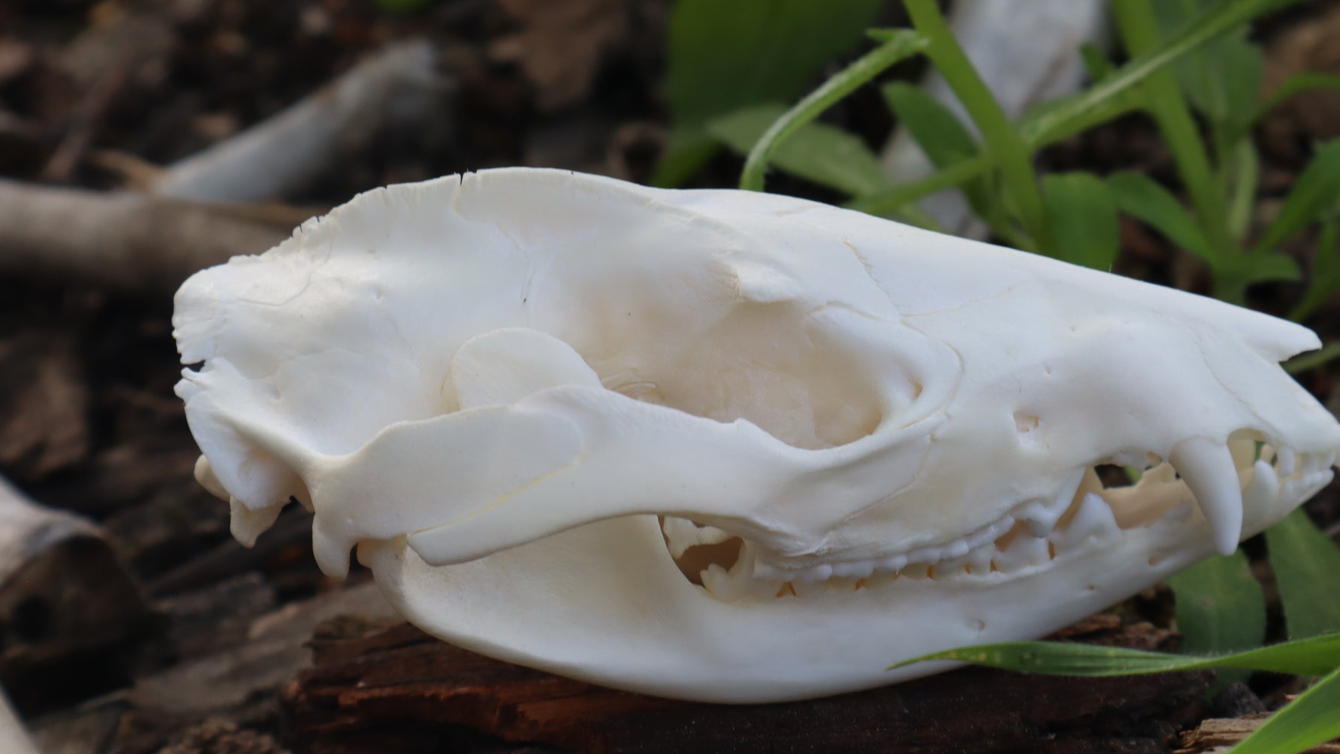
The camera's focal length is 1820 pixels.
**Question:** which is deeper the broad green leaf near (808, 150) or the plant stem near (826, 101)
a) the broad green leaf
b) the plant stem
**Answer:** a

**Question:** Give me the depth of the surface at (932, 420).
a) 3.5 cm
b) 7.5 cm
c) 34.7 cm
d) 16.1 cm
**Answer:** d

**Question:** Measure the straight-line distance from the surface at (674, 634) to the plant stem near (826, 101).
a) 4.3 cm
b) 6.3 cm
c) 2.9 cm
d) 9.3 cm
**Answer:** b

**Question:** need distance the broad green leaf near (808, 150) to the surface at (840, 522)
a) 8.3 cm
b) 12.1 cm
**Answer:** a

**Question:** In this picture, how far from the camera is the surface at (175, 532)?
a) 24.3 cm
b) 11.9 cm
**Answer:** a

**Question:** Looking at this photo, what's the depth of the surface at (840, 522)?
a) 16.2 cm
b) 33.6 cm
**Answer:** a

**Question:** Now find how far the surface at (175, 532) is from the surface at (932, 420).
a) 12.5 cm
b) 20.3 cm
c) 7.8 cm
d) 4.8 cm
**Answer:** a

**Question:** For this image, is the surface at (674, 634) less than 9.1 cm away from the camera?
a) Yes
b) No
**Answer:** b

